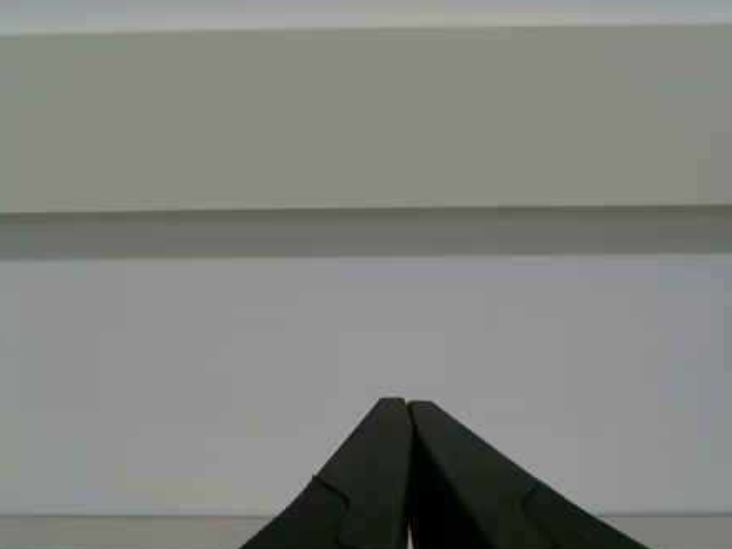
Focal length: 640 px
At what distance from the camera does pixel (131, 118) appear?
0.37 meters
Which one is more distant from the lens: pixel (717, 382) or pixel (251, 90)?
Pixel (717, 382)
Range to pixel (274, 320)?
0.43 meters
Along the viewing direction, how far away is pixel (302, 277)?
0.43 meters
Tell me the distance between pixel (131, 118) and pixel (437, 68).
0.18 meters
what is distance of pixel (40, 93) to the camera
0.37 meters
